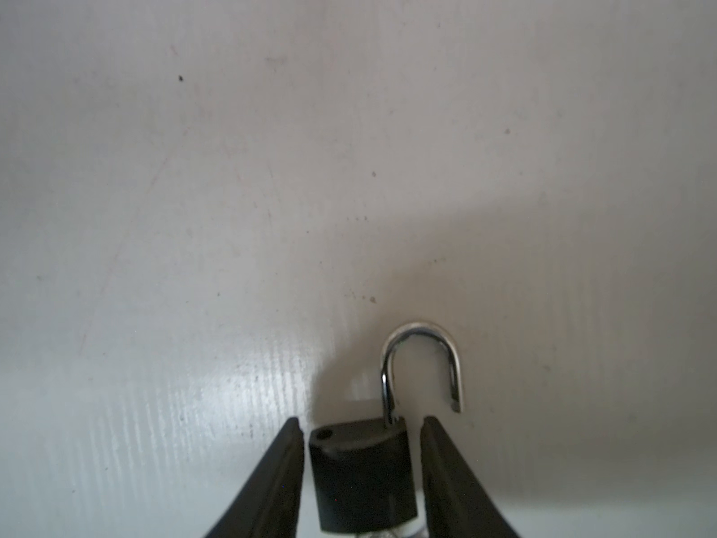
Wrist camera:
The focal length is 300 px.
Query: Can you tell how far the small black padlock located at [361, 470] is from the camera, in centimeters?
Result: 9 centimeters.
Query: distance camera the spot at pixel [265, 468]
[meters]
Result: 0.07 meters.
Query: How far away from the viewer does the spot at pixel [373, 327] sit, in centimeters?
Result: 10 centimeters.
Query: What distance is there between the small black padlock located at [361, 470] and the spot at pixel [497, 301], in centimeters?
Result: 6 centimeters.
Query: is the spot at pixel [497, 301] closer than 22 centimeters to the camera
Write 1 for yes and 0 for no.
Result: 1
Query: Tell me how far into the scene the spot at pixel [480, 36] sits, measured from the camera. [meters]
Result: 0.09 meters.
